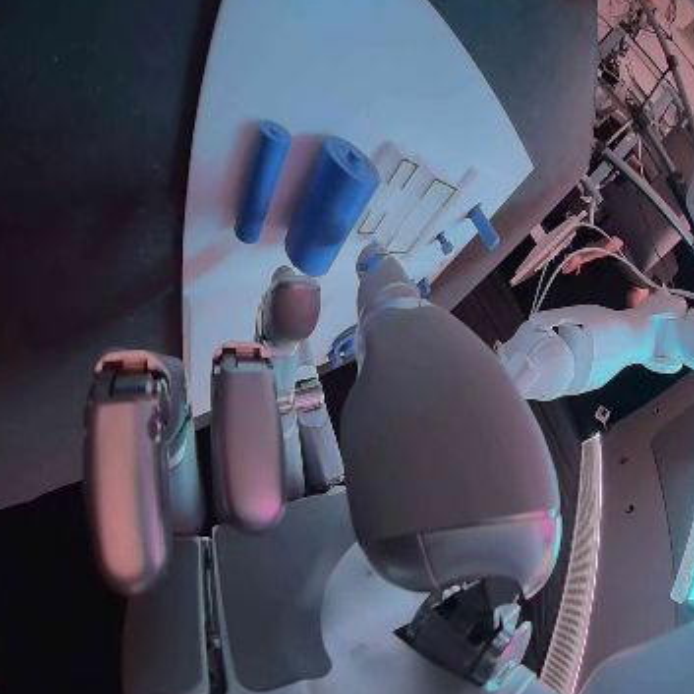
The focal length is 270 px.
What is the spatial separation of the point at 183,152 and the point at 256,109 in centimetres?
3.4

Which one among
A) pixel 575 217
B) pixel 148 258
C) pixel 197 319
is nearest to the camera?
pixel 148 258

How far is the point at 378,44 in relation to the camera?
0.294 ft

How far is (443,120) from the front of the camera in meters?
0.15

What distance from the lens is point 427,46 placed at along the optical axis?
9.9 cm

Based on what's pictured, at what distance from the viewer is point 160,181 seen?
0.295ft

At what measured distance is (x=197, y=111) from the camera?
0.08m

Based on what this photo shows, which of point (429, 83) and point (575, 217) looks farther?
point (575, 217)

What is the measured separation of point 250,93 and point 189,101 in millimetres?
24

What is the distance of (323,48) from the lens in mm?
82

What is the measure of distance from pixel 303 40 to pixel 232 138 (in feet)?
0.14

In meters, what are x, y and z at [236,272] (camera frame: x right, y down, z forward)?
(-0.071, -0.038, 0.160)

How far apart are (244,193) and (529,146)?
0.31m

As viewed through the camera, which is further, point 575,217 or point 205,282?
point 575,217

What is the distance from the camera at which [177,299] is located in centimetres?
14.9

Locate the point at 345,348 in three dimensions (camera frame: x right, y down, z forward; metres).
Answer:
(-0.003, 0.002, 0.396)

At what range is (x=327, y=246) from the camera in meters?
0.13

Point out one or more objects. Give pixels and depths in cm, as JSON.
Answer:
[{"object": "thick cylinder", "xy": [329, 207], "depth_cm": 11.8}]
